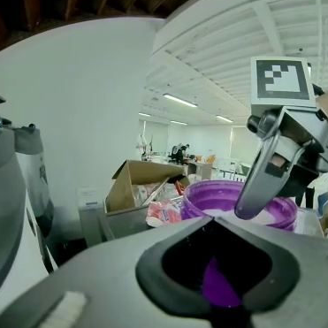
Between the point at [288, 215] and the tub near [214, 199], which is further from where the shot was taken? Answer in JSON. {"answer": "tub near [214, 199]"}
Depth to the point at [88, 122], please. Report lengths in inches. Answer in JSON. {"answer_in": 43.1}
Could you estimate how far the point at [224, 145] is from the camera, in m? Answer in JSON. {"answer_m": 4.506}
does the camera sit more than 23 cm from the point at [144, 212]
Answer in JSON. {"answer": true}
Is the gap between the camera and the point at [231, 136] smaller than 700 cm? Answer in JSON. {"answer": true}
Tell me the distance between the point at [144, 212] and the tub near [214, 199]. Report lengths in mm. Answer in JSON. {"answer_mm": 271}
